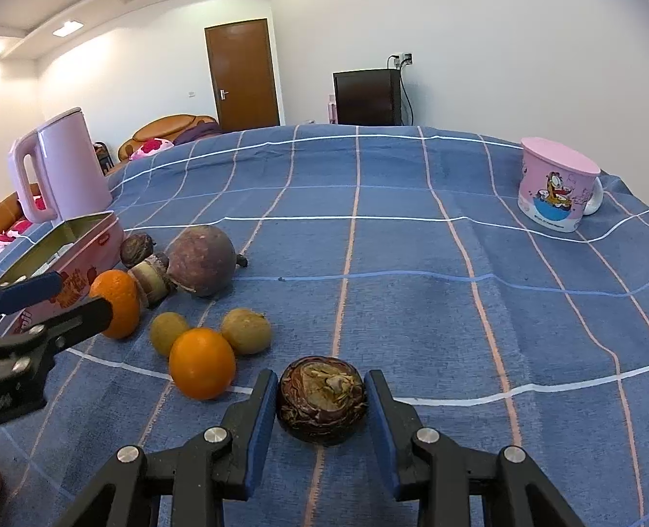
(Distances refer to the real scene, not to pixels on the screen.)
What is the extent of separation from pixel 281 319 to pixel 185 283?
0.069m

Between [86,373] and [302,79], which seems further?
[302,79]

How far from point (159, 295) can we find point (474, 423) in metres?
0.214

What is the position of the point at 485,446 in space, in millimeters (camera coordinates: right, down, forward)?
(71, 76, 96)

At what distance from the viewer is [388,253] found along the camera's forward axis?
0.223 m

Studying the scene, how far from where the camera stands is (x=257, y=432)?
7.4 cm

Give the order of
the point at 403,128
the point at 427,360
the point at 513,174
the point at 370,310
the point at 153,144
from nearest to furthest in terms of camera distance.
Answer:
the point at 427,360 → the point at 370,310 → the point at 513,174 → the point at 403,128 → the point at 153,144

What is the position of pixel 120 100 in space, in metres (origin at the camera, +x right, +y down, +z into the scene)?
(-2.744, -2.377, 2.937)

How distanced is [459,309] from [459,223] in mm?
118

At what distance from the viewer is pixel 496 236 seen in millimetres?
241

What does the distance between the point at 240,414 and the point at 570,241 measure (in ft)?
1.102

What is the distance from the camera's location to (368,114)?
1.670 meters

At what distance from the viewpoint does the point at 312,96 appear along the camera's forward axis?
2.837 metres

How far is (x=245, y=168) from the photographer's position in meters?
0.402

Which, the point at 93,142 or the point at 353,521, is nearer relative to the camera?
the point at 353,521

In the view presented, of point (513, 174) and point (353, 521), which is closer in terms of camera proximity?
point (353, 521)

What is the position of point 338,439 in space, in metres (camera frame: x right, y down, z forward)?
(0.006, 0.067, 0.101)

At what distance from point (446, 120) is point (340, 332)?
4.868ft

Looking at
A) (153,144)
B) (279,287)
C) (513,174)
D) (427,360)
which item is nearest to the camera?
(427,360)

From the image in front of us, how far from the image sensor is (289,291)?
0.198m

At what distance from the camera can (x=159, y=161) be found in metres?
0.450

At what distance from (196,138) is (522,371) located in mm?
3680

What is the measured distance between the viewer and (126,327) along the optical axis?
16.1cm
